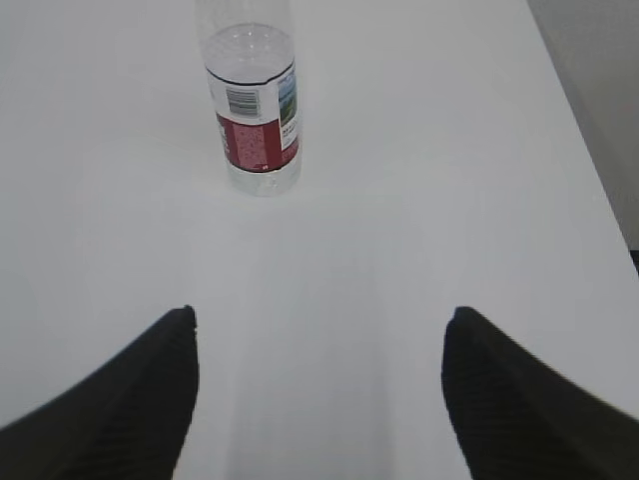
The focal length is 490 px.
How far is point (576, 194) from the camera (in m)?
0.41
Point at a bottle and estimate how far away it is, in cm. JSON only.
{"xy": [247, 50], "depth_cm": 29.9}
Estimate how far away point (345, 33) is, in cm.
52.7
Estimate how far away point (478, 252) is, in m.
0.38
